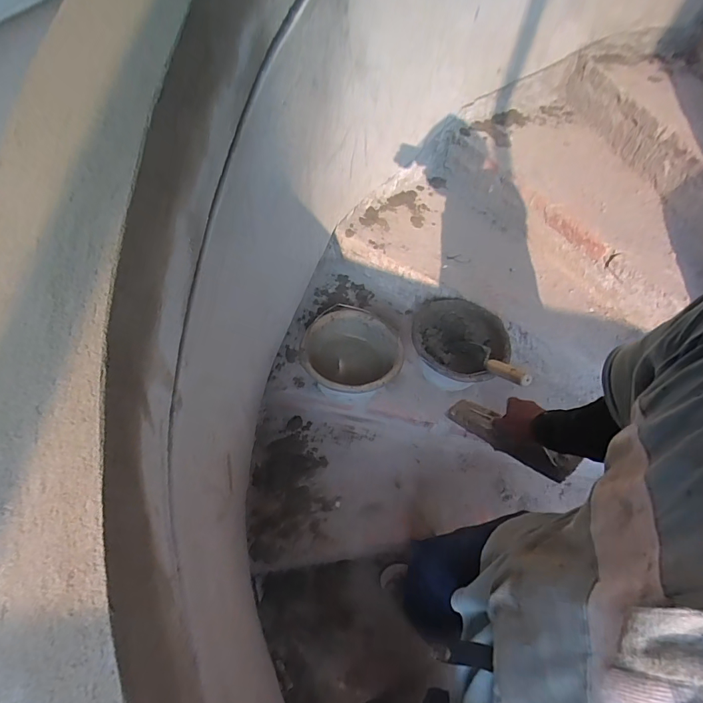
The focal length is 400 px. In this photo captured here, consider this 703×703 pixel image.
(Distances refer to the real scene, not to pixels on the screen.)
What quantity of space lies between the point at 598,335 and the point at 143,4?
113.9 cm

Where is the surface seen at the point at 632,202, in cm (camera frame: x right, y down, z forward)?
(81.2, -43.0, 116.9)

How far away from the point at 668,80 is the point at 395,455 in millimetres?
1437

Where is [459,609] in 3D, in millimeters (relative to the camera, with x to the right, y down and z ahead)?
(152, 363, 569)

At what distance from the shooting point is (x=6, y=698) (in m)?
0.25

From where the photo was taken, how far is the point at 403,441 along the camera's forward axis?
3.986ft

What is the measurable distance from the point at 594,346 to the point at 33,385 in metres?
1.18

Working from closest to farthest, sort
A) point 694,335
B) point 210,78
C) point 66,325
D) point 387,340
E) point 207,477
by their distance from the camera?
point 694,335
point 66,325
point 210,78
point 207,477
point 387,340

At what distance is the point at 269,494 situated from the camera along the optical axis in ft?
3.65

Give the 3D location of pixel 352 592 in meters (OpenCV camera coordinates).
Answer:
(0.003, 0.675, 1.136)

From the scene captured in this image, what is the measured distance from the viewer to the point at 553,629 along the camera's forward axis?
283 millimetres

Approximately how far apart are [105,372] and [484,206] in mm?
1308

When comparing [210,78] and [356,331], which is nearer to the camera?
[210,78]

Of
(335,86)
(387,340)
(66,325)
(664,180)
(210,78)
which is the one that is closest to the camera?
(66,325)

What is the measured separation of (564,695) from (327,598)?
3.276 feet

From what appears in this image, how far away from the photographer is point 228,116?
0.51 m

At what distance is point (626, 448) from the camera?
28.3cm

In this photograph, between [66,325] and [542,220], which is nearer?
[66,325]

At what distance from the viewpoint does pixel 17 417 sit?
285mm

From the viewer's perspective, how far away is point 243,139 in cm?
56.5

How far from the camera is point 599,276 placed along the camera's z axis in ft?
3.60

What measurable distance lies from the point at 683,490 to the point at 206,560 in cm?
51.7

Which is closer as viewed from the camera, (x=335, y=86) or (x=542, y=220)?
(x=335, y=86)
